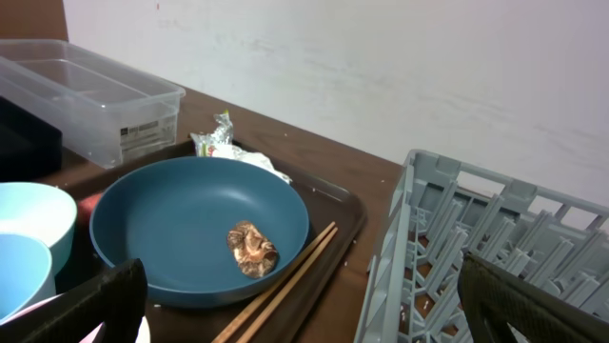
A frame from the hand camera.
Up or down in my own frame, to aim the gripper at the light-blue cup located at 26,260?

down

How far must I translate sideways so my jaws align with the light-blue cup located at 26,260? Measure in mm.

left: 177

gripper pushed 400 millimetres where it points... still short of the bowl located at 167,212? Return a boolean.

False

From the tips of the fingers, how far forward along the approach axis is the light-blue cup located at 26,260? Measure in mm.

81

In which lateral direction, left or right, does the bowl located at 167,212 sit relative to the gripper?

left

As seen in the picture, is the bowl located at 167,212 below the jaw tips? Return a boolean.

False

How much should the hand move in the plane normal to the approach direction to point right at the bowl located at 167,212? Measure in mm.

left: 152; down: 117

